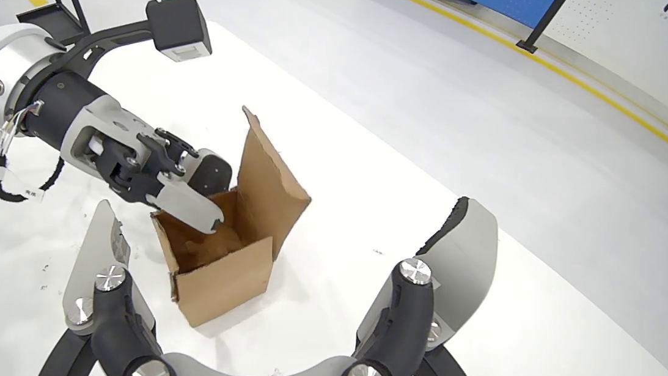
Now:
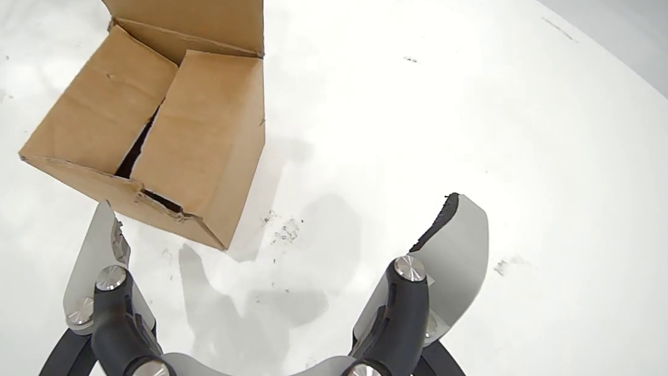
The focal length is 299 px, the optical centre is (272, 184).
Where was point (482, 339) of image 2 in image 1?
out of view
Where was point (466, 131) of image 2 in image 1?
hidden
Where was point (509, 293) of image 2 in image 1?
out of view
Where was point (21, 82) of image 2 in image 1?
hidden
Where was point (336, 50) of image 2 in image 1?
[330, 239]
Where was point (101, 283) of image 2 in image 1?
on the gripper
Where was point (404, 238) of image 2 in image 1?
out of view
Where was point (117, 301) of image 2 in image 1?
on the gripper
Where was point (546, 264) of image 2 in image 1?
out of view
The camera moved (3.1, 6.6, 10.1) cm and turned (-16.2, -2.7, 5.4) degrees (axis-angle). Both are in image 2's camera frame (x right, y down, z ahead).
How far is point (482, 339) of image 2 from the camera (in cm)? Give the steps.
In image 1: out of view, so can't triangulate
Depth ≈ 15.8 cm
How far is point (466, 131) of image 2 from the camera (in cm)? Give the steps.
In image 1: hidden, so can't triangulate
Depth ≈ 20.3 cm
